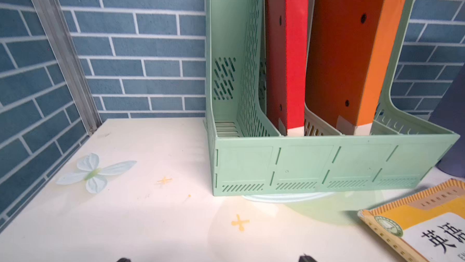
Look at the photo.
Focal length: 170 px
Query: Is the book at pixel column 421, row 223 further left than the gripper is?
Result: No.
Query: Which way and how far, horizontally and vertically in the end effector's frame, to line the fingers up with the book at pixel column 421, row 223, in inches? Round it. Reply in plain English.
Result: Shift 10 inches right and 3 inches down.
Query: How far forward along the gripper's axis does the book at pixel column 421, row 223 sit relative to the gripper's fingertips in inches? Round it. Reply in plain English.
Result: About 4 inches along the axis.
